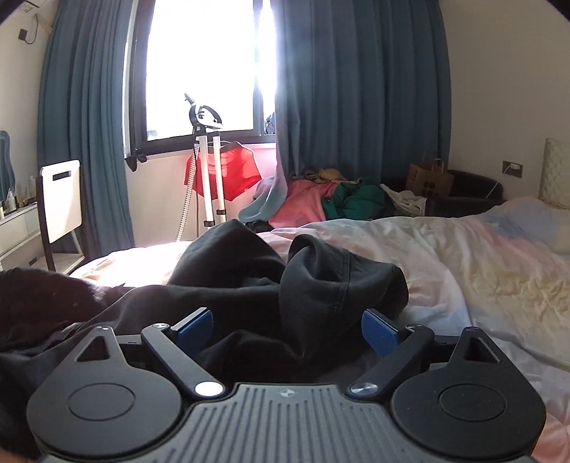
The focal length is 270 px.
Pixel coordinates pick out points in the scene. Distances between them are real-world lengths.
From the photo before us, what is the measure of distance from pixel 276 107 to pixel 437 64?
152.8cm

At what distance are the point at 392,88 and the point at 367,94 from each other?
0.232 m

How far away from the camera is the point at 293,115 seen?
1396 millimetres

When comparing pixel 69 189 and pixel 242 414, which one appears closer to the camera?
pixel 242 414

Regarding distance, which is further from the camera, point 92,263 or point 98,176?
point 98,176

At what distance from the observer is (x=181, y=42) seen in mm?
1415

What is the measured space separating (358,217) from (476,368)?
4.180 ft

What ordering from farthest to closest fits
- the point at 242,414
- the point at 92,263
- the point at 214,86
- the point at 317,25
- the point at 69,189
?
the point at 214,86
the point at 317,25
the point at 69,189
the point at 92,263
the point at 242,414

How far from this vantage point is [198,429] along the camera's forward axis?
45 mm

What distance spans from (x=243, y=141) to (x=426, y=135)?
1.417 m

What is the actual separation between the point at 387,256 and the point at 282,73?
4.234ft

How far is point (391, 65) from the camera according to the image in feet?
4.973

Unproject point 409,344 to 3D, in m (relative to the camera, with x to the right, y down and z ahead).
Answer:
(0.043, 0.035, 0.081)

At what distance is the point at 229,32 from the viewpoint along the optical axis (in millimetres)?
1449

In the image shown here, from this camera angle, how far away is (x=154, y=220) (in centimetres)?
167.0

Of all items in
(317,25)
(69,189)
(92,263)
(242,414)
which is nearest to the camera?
(242,414)

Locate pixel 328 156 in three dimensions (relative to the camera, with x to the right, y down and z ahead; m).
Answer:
(0.265, -0.568, 1.640)

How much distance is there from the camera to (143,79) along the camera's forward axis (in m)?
1.447

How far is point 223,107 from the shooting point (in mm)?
1666

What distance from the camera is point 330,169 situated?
63.16 inches

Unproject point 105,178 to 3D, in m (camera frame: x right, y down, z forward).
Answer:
(-1.229, -0.444, 1.454)

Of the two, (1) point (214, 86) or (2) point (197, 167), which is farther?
(1) point (214, 86)

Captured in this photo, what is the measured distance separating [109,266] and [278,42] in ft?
4.953
